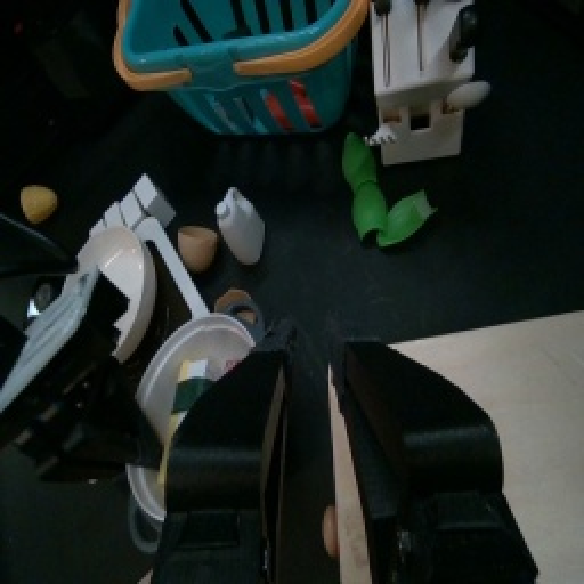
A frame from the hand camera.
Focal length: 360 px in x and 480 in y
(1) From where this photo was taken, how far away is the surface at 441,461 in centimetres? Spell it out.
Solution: Seven centimetres
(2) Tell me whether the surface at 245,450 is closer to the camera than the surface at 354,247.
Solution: Yes
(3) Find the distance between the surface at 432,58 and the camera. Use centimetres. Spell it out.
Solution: Twenty-six centimetres
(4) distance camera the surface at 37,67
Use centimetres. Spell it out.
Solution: Fifty-two centimetres
